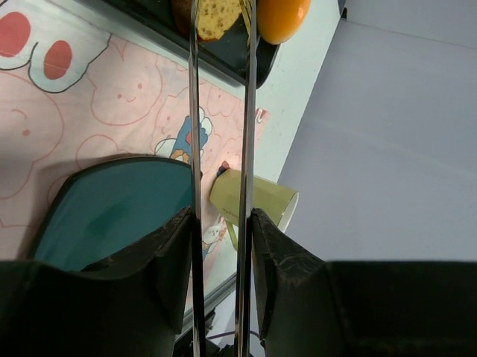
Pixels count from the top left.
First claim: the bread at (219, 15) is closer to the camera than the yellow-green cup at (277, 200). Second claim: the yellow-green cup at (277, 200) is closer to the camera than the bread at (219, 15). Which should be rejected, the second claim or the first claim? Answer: The second claim
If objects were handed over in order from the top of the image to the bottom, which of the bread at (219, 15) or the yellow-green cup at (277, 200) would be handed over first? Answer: The bread
